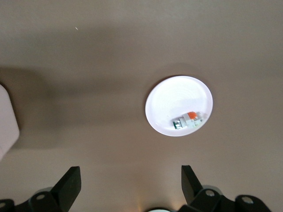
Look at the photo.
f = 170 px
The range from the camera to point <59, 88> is 44.9 cm.
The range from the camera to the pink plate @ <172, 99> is 47.1 cm.
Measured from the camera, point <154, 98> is 46.6 cm away.
